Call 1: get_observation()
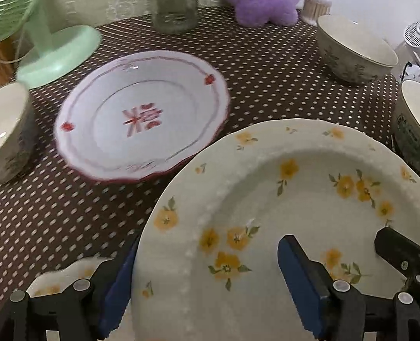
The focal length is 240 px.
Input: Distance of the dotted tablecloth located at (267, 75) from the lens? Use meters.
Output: 0.281
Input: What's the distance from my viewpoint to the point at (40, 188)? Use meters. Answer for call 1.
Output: 0.197
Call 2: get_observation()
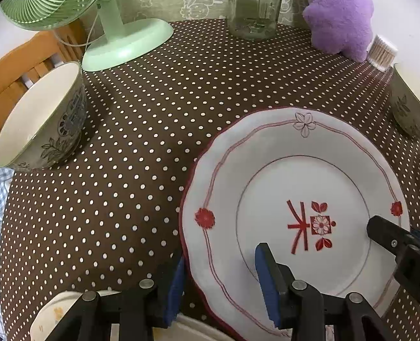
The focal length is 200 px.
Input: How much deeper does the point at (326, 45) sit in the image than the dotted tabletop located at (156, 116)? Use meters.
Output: 0.047
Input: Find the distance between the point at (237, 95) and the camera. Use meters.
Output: 0.192
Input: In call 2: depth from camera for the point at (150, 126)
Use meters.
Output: 0.178
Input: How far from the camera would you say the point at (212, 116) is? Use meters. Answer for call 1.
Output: 0.202
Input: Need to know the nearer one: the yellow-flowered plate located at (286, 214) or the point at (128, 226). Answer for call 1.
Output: yellow-flowered plate located at (286, 214)
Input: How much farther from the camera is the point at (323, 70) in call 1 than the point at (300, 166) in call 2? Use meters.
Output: 0.156
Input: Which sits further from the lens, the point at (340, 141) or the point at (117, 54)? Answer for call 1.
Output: point at (117, 54)
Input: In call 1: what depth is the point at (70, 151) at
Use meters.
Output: 0.183
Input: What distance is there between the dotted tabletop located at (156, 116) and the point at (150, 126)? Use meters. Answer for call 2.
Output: 0.013
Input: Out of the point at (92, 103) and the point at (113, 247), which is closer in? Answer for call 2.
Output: point at (113, 247)
